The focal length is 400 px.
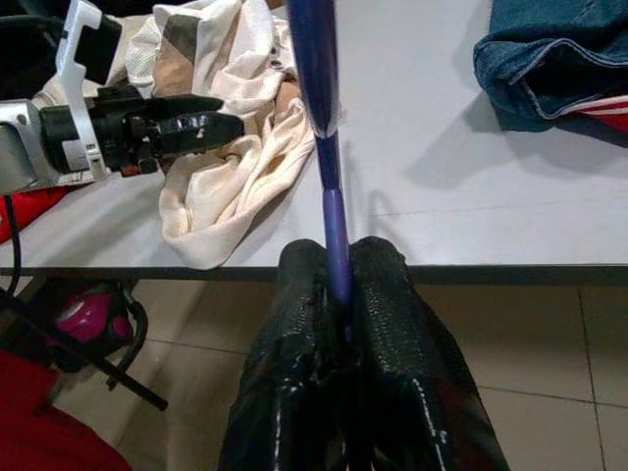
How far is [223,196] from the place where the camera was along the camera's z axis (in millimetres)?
304

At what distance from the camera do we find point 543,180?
22.3 cm

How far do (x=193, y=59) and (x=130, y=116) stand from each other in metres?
0.133

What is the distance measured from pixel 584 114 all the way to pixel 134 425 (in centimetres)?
128.4

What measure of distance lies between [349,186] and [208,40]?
21.4 cm

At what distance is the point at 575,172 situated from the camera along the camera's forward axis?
21.7 cm

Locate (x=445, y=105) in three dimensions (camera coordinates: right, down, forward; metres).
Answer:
(0.103, -0.100, 0.313)

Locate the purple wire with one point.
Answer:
(314, 59)

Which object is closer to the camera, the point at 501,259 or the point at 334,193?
the point at 334,193

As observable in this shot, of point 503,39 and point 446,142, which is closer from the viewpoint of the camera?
point 503,39

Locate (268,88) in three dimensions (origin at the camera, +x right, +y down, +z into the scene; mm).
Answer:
(-45, -135, 373)

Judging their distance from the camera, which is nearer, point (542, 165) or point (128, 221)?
point (542, 165)

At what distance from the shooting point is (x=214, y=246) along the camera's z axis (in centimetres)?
27.6

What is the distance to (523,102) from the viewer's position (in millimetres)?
230

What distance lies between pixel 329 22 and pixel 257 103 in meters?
0.309

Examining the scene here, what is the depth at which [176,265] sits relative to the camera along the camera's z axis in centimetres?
30.0

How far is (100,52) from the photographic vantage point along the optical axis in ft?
0.875

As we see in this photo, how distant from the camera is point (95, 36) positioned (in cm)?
25.6
